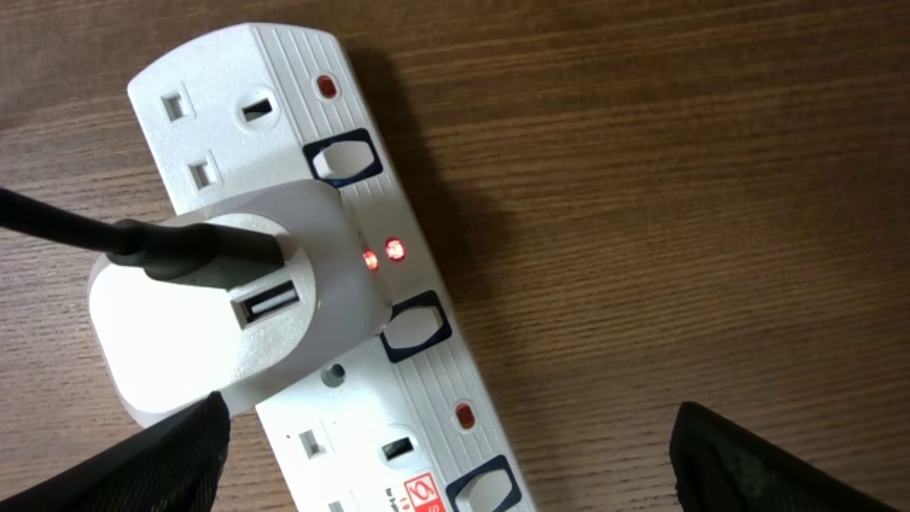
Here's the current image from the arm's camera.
Using the camera on the wrist, should the hand be nudged up or down to point right at the switch near <343, 161>?

up

Tell me the distance from the viewpoint to the switch near <343, 161>. Use cm. Round it.

around 14 centimeters

What's the left-right separation from the fingertips to the switch near <343, 161>, in cm? Round it.

left: 3 centimeters

